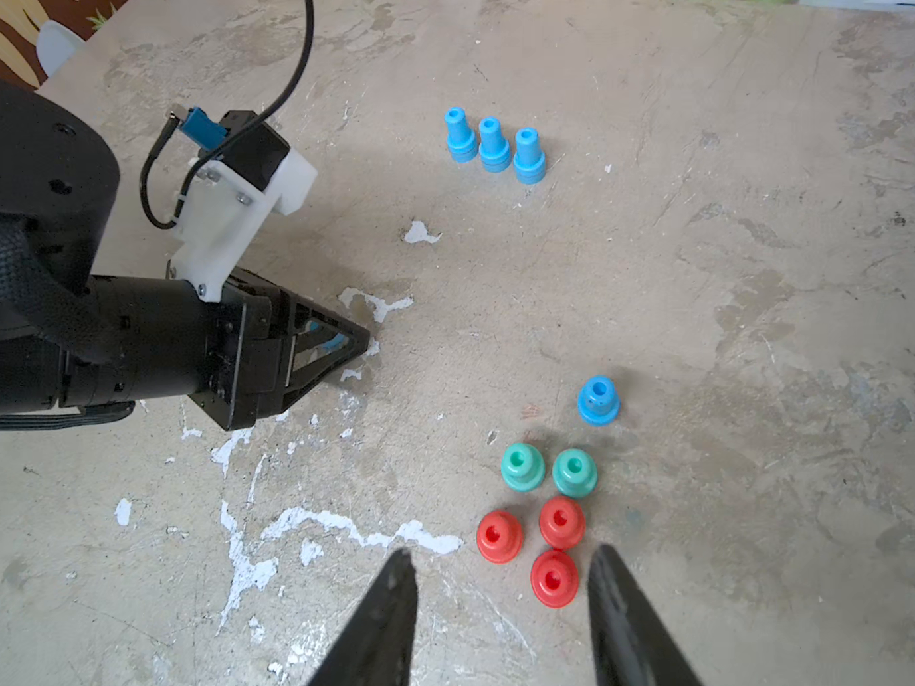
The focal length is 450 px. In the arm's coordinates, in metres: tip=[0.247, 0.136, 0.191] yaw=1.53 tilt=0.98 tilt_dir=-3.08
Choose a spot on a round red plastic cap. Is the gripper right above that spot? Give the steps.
Round red plastic cap: pixel (556, 579)
Where the gripper would land: (542, 578)
Offset right in the picture ≈ 0.007 m
Offset up in the picture ≈ 0.000 m
Picture right, in the arm's axes = (cos(yaw), sin(yaw)) = (cos(1.53), sin(1.53)) = (0.041, 0.999)
Picture up, in the arm's axes = (-sin(yaw), cos(yaw)) = (-0.999, 0.041)
Move = offset right × picture right + offset up × picture up = 0.007 × (0.041, 0.999) + 0.000 × (-0.999, 0.041) = (0.000, 0.007) m
New position = tip + move = (0.247, 0.136) + (0.000, 0.007) = (0.247, 0.143) m
Distance to move = √(0.000² + 0.007²) = 0.007 m
Lined up (within 0.02 m)? 0.007 < 0.02, so yes
